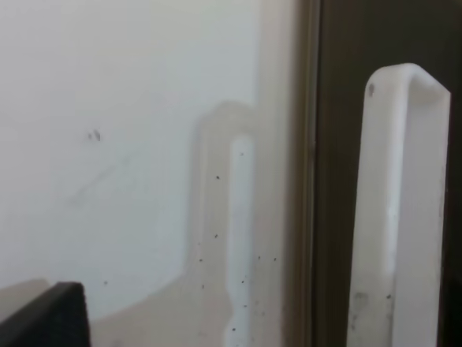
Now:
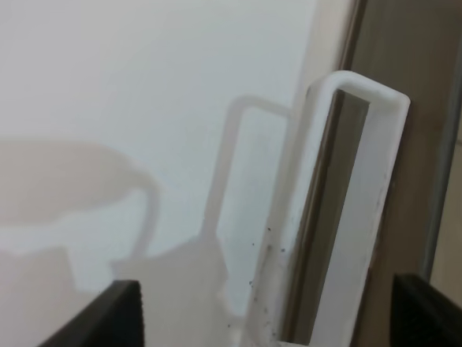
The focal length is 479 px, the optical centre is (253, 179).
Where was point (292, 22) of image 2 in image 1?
out of view
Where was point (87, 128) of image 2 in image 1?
out of view
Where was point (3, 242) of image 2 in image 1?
out of view
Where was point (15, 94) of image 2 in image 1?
out of view
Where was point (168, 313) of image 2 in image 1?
out of view
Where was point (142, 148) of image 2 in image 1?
out of view
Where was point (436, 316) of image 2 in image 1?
on the gripper
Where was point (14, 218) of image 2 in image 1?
out of view
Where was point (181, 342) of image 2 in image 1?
out of view
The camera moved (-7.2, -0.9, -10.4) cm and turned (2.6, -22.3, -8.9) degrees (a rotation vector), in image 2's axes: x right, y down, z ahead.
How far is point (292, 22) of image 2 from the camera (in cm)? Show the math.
Same point in image 1: out of view, so can't triangulate
Depth by eye ≈ 21.6 cm
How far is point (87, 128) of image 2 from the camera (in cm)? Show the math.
Same point in image 1: out of view, so can't triangulate
Depth by eye ≈ 18.6 cm
